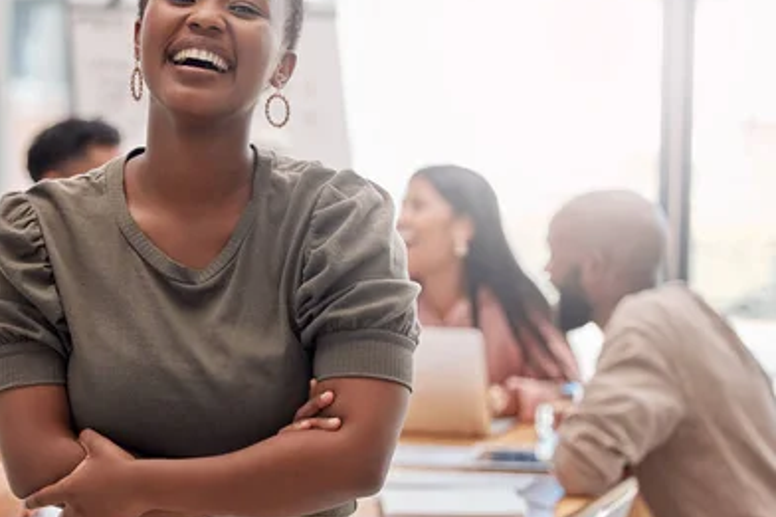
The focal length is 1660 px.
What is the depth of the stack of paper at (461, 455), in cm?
357.5
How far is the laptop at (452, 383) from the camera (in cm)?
402.7
